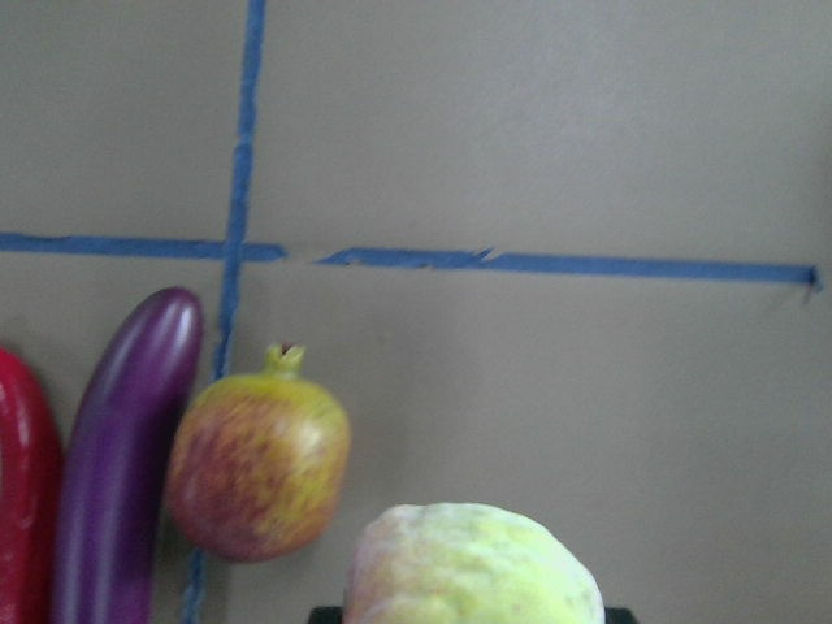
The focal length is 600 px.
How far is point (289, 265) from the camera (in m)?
0.31
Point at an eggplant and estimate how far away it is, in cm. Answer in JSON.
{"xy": [137, 395], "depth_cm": 26.3}
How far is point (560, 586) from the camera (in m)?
0.15
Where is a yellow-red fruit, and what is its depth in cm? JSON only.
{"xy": [261, 445], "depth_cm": 22.6}
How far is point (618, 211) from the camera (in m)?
0.32
